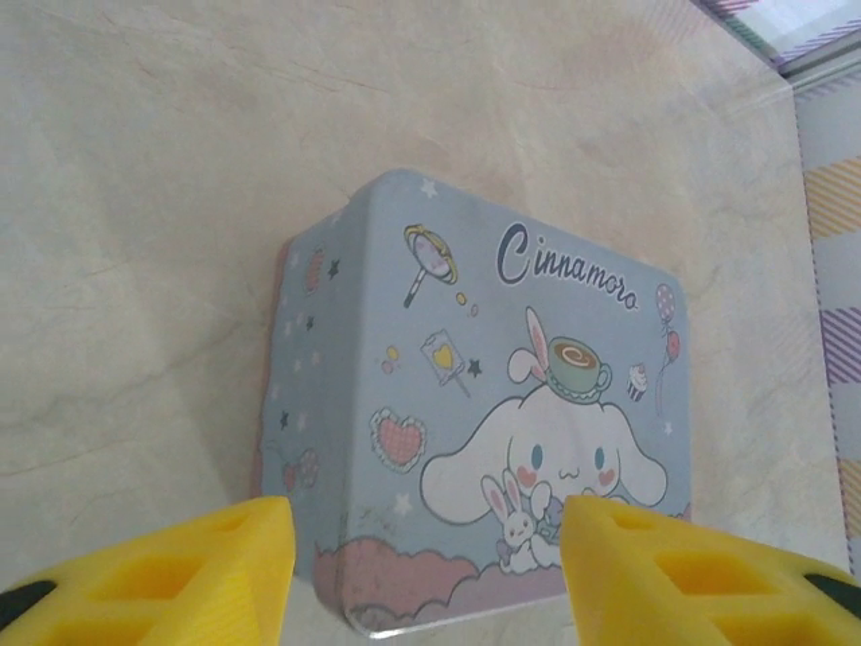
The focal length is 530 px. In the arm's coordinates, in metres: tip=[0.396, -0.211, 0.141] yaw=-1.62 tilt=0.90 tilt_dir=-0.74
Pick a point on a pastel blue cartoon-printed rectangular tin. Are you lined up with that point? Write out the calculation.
Pastel blue cartoon-printed rectangular tin: pixel (479, 369)
Spot straight below the gripper: (213, 477)
Gap right in the picture ≈ 0.054 m
Gap up in the picture ≈ 0.035 m
Picture right, in the arm's axes = (cos(yaw), sin(yaw)) = (cos(-1.62), sin(-1.62)) = (-0.049, -0.999)
Picture up, in the arm's axes = (-sin(yaw), cos(yaw)) = (0.999, -0.049)
Move = gap right · picture right + gap up · picture up = 0.054 · (-0.049, -0.999) + 0.035 · (0.999, -0.049) = (0.032, -0.056) m
Target = tip + move = (0.396, -0.211) + (0.032, -0.056) = (0.428, -0.267) m
Distance to move = √(0.032² + (-0.056)²) = 0.064 m
Lined up (within 0.02 m)? 0.064 ≥ 0.02, so no
